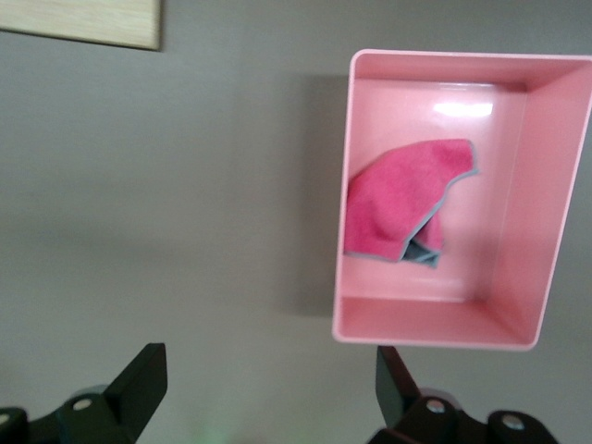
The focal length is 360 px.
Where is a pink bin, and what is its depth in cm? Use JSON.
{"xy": [521, 106], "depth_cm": 44.5}
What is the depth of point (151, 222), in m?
0.50
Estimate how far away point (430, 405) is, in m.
0.10
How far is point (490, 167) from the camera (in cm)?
46.7
